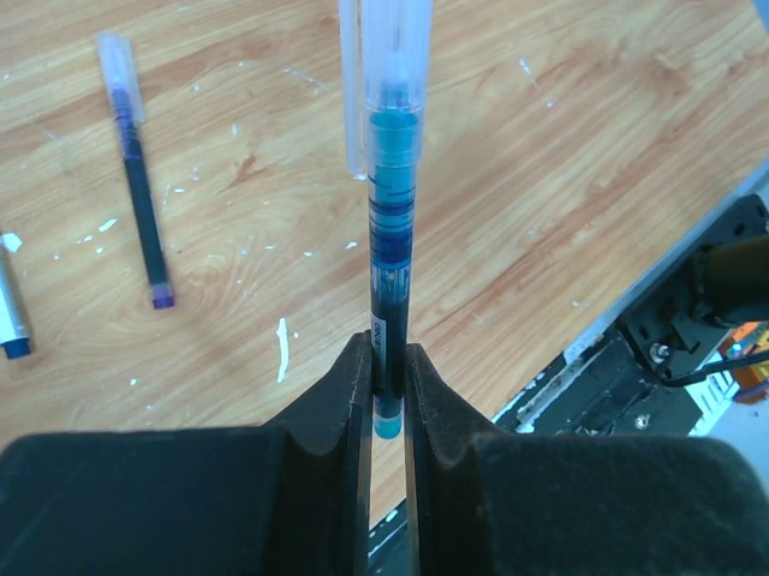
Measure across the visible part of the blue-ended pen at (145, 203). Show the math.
Actual size: about 14.4 cm
Endpoints: (111, 32), (166, 307)
Size in the image = sqrt((166 - 111)^2 + (307 - 32)^2) = 280 px
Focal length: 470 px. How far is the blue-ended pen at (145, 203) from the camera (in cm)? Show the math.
Depth = focal length * actual size / size in the image = 470 * 14.4 / 280 = 24.2 cm
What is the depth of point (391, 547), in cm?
26.2
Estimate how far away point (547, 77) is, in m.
0.34
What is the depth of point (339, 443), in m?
0.07
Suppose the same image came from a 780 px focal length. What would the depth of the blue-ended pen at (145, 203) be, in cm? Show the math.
Depth = focal length * actual size / size in the image = 780 * 14.4 / 280 = 40.1 cm
